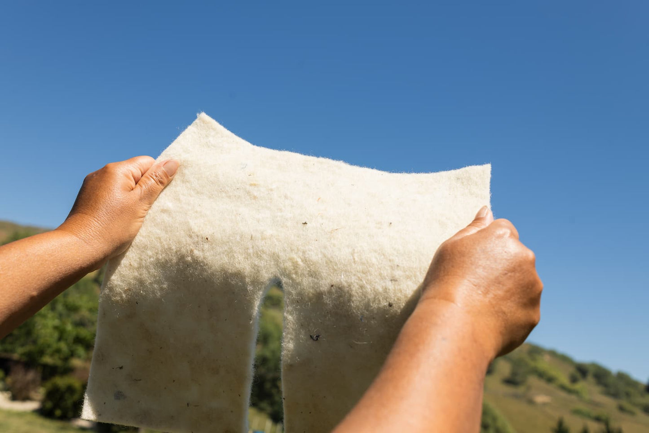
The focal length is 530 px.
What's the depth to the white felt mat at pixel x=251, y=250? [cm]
Looks like 51.1 cm.
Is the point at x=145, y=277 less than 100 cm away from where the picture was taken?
yes
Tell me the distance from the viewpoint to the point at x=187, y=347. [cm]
That's 54.4 cm.
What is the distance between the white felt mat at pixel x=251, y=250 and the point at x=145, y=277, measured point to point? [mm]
Looks like 126 mm.
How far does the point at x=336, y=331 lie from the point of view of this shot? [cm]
The camera is 47.3 cm from the point at x=336, y=331.
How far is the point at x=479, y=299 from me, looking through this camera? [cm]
Roughly 39.4 cm.
